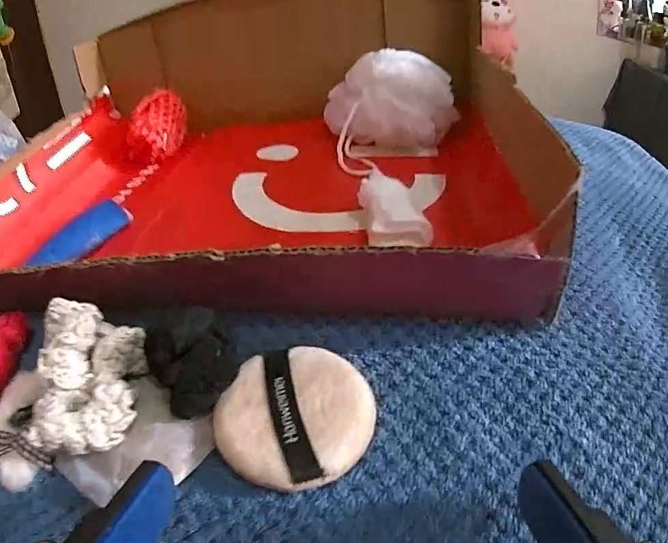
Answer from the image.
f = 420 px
**Question:** How far back from the blue cloth at column 650, row 384 is point column 648, row 166 along the optical axis?
**Answer:** 6 inches

**Question:** Is it the case that the black scrunchie at column 194, row 360 is closer to the camera than the cardboard box at column 248, row 280? Write 1 for yes and 0 for no.
**Answer:** 1

**Question:** Is the round powder puff at column 295, row 417 less than 10 inches away from where the picture was taken? Write 1 for yes and 0 for no.
**Answer:** 1

**Question:** What is the direct line distance between point column 83, row 479 and the blue sponge at column 81, row 235?
**Answer:** 6 inches

**Question:** For this image, is point column 448, row 471 less than 7 inches away from the camera? Write 1 for yes and 0 for no.
**Answer:** 1

